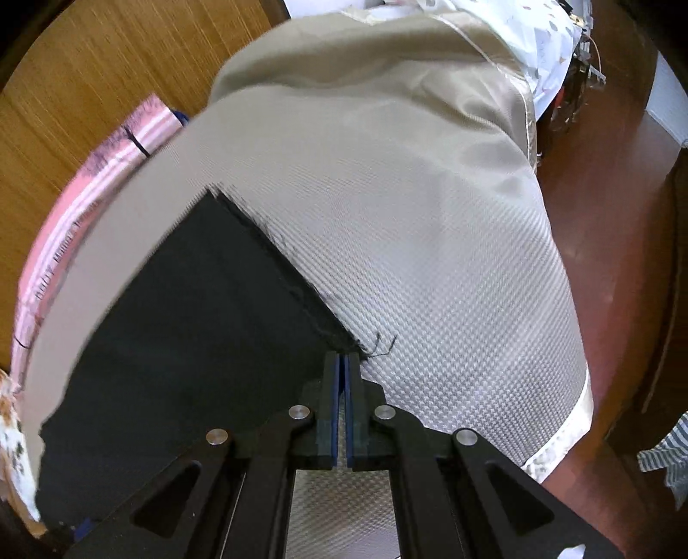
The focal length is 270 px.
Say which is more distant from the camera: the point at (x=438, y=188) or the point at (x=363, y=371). the point at (x=438, y=188)
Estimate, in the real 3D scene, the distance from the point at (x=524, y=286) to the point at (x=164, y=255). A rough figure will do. ~273 mm
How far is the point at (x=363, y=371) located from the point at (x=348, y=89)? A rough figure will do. ~465 mm
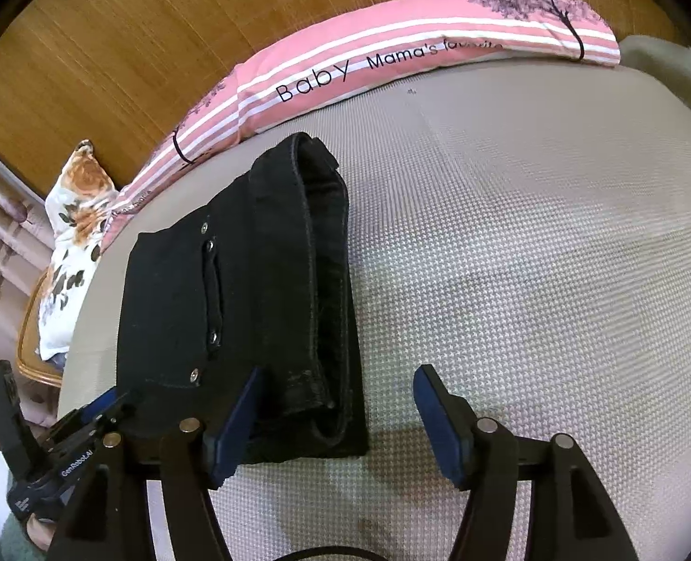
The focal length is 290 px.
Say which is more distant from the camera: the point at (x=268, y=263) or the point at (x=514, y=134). the point at (x=514, y=134)
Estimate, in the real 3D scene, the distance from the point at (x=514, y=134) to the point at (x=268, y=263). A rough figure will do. ~206 mm
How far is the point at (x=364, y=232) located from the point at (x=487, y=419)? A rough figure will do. ~138 mm
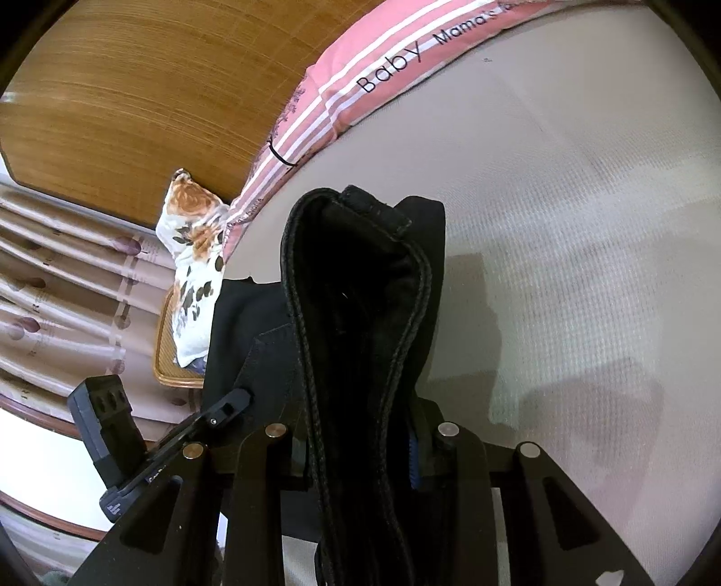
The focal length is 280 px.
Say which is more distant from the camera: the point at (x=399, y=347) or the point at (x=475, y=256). the point at (x=475, y=256)
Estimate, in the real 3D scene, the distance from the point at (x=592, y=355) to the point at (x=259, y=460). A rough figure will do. ~146 mm
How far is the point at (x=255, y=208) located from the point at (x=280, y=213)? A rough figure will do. ~129 mm
